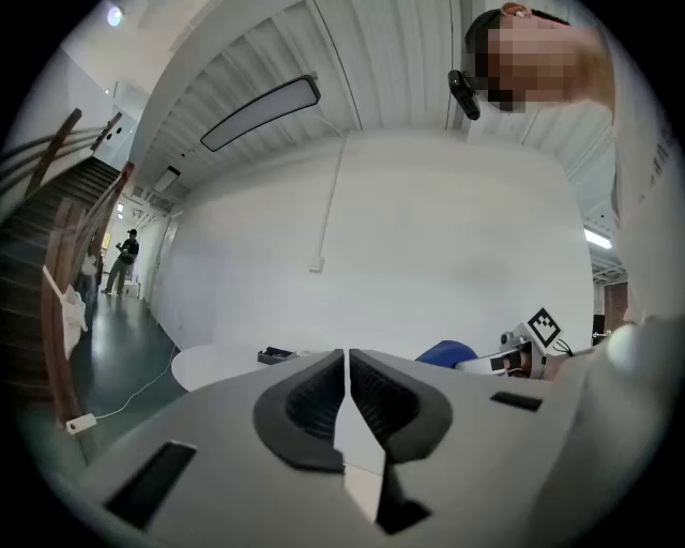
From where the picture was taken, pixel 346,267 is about 91.8 cm away.
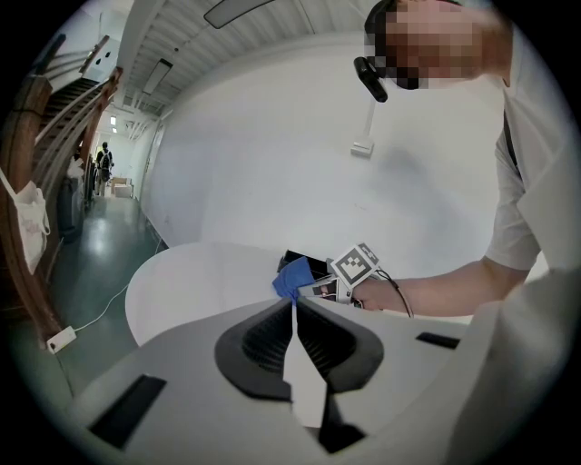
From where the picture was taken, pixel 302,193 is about 64.9 cm away.
